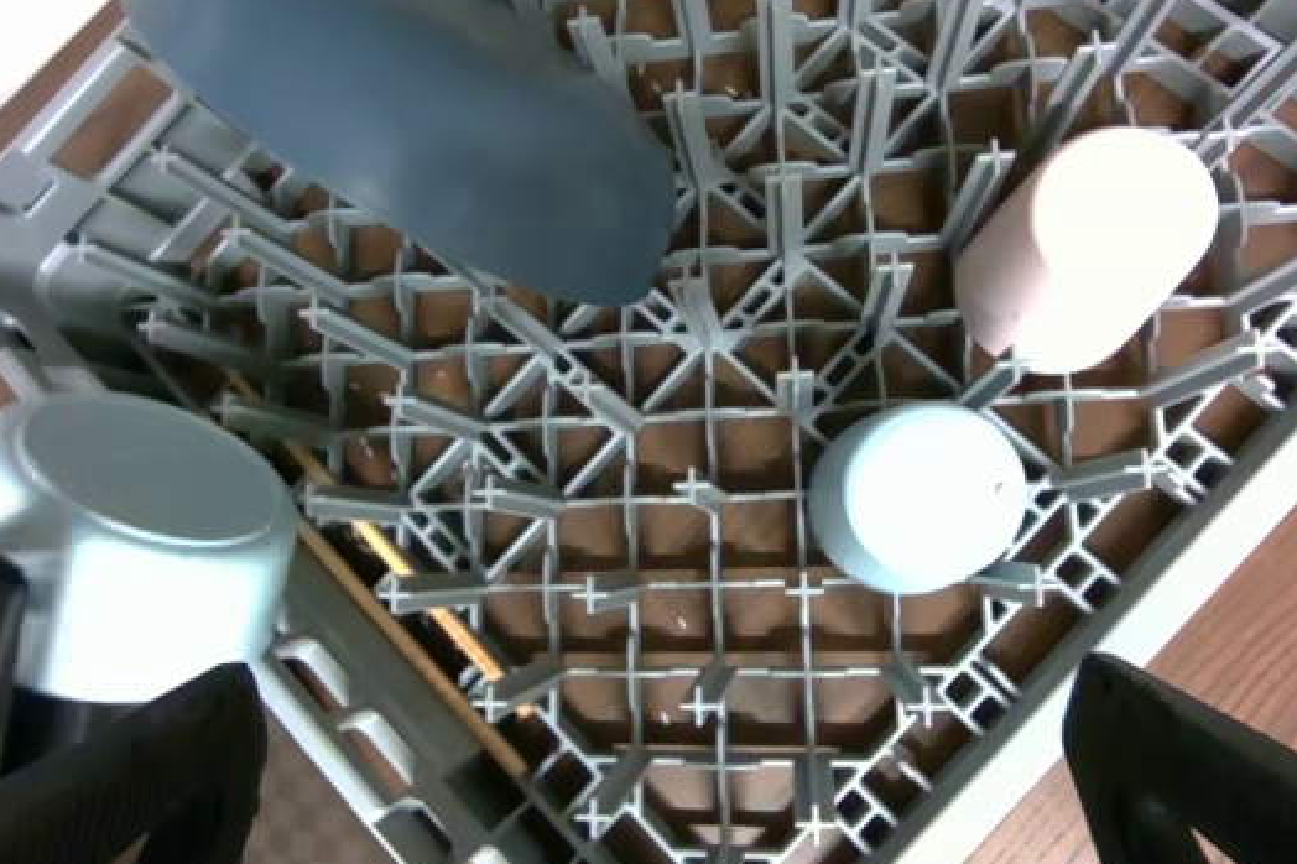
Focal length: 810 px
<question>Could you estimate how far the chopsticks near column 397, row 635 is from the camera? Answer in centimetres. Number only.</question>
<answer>36.8</answer>
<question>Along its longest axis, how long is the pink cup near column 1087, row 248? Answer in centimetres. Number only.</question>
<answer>9.6</answer>
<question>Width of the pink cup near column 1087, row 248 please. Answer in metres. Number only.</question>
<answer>0.060</answer>
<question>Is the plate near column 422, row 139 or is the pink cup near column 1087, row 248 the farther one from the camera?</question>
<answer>pink cup</answer>
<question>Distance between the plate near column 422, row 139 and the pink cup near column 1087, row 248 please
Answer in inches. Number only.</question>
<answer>8.3</answer>
